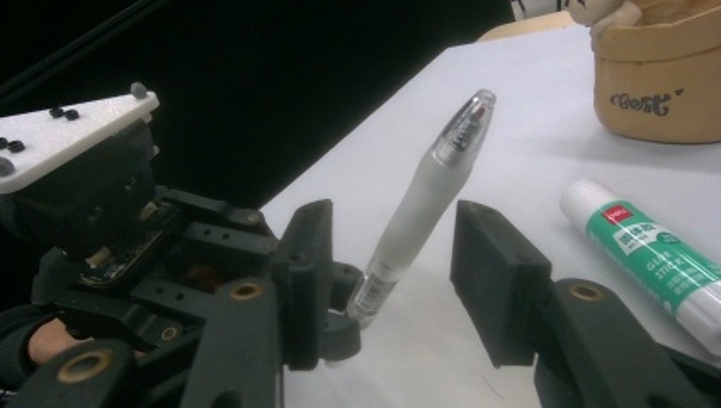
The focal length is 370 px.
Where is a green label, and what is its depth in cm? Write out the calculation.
Position in the image: (672, 269)
Endpoints: (604, 205), (694, 289)
Size in pixels = sqrt((694 - 604)^2 + (289 - 205)^2) = 123 px
Real size ≈ 5.3 cm
Distance = focal length * real size / size in pixels = 370 * 5.3 / 123 = 15.9 cm
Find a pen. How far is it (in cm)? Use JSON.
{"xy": [431, 191], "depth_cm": 9.0}
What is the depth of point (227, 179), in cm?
115.4
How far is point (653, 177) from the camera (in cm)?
21.0
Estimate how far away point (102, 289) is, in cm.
14.2
